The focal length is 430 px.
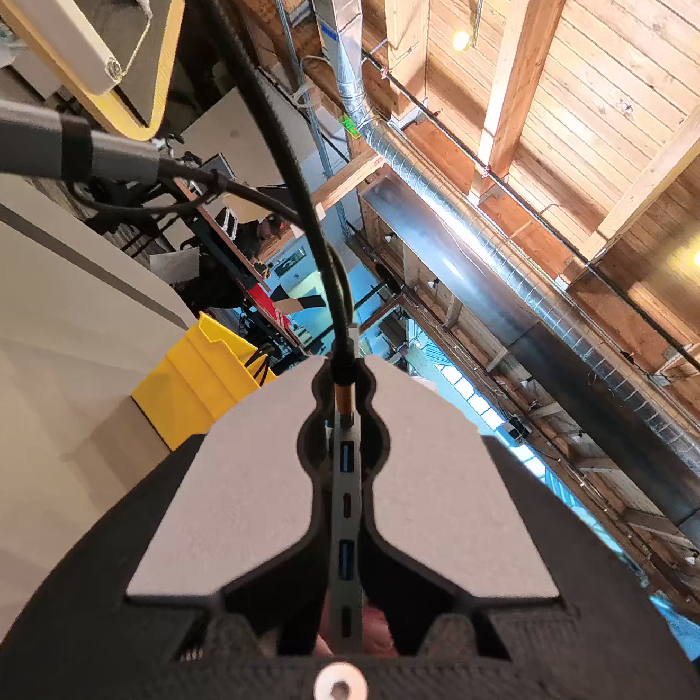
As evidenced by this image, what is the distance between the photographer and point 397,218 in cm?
502.4

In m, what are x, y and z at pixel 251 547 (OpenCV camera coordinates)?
(-0.016, 0.033, 0.066)

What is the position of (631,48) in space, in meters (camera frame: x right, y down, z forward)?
(1.699, -1.787, 2.839)

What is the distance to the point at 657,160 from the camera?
2.69m

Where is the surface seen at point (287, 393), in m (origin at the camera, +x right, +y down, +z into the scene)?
(-0.016, 0.012, 0.107)

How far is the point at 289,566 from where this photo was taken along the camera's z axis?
0.07 metres

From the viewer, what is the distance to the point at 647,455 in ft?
13.26

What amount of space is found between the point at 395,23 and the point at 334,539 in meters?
4.69

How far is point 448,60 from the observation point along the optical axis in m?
4.26

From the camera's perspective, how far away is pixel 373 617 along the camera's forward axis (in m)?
0.19

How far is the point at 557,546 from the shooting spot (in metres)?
0.07

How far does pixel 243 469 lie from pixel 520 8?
3.58 metres

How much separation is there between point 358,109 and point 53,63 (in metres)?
4.86

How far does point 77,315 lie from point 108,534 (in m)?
0.43

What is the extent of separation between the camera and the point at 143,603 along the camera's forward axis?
0.190 feet

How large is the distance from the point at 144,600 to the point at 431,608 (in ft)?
0.14

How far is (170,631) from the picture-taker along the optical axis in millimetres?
54
